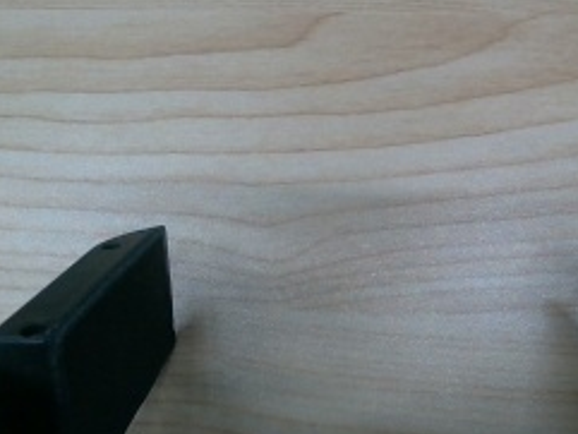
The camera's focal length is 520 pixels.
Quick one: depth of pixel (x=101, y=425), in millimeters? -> 69 mm
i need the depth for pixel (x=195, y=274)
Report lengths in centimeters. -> 11.2 cm
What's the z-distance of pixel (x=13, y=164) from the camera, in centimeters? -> 12.8 cm
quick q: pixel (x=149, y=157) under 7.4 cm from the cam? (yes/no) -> No
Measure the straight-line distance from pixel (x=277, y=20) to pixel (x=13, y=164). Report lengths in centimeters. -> 7.6 cm
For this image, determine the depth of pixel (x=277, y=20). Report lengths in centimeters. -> 14.5 cm
